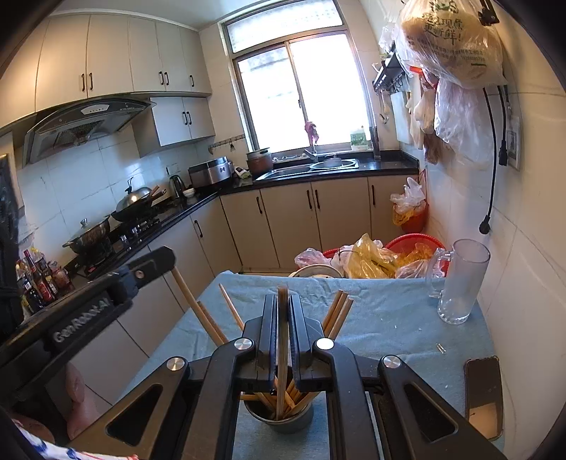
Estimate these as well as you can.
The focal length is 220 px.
For this image, determine the depth of the small round grey metal holder at (x=279, y=418). Give it in centimetres. Answer: Roughly 18.6 cm.
For this image, determine the depth of the spot at (x=213, y=89). Give it in centimetres. Answer: Roughly 166.7 cm.
For this image, determine the depth of the spot at (x=133, y=359). Give it in centimetres. Answer: Roughly 84.0 cm.
For this image, determine the depth of the spot at (x=422, y=350). Give it in centimetres. Answer: Roughly 28.7 cm.
For this image, determine the depth of the spot at (x=220, y=265). Give it in centimetres. Answer: Roughly 163.5 cm.
For this image, determine the depth of the spot at (x=142, y=303). Give it in centimetres. Answer: Roughly 95.7 cm.
